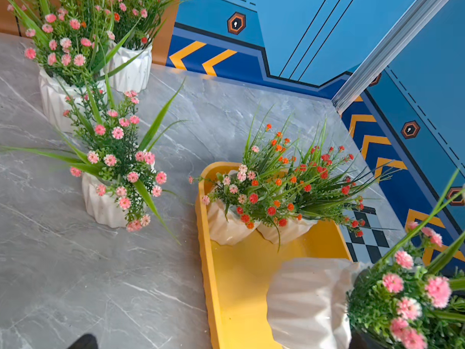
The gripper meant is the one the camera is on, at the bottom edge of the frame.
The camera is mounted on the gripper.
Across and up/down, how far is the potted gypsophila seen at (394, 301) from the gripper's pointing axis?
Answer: Right 11.2 centimeters; down 4.5 centimeters.
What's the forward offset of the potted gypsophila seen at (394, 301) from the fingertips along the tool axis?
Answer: Roughly 6.1 centimeters.
